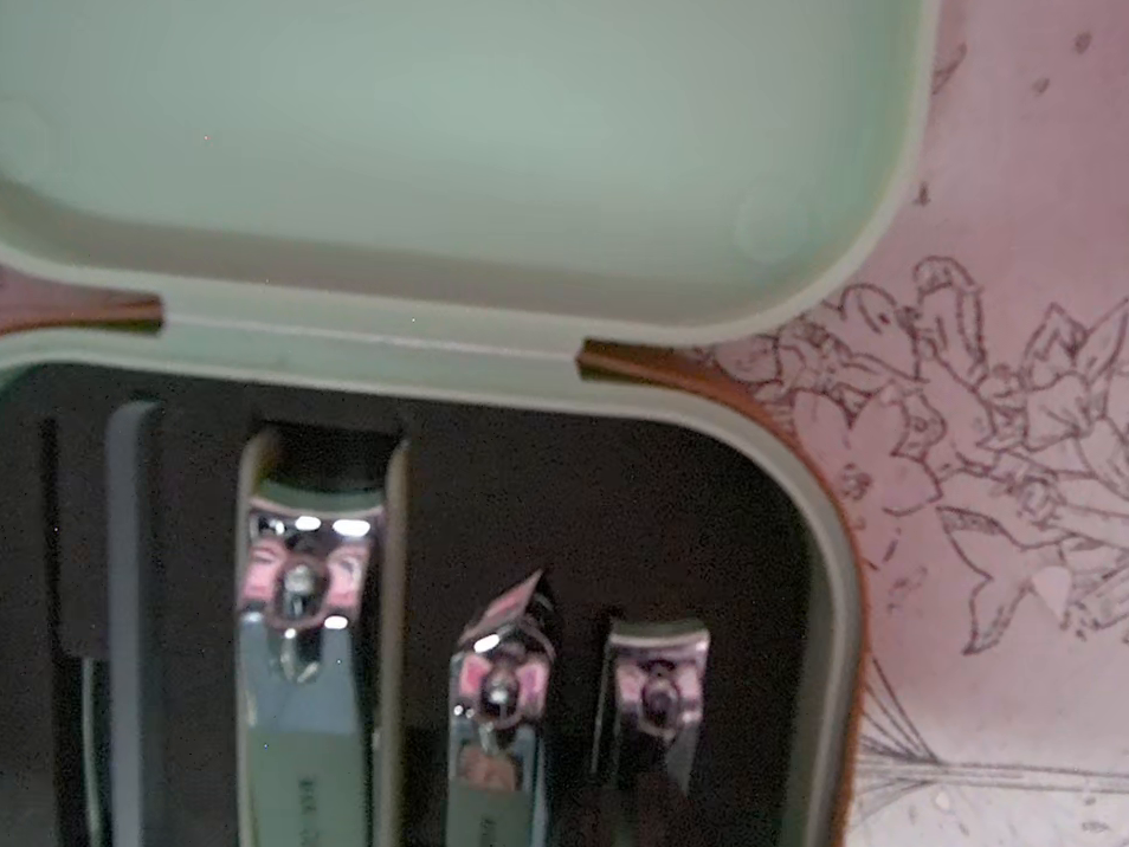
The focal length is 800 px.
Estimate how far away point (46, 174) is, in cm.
9.2
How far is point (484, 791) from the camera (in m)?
0.096
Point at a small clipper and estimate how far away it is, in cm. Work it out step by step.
Pixel: (501, 666)
Endpoints: (446, 788), (543, 793)
Apparent size = √((543 − 446)² + (793 − 788)²) = 97 px
True size ≈ 1.2 cm
Distance from the camera = focal length × true size ÷ apparent size = 800 × 1.2 ÷ 97 = 9.9 cm
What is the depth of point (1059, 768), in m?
0.112
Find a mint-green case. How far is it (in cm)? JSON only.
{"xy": [391, 11], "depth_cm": 9.0}
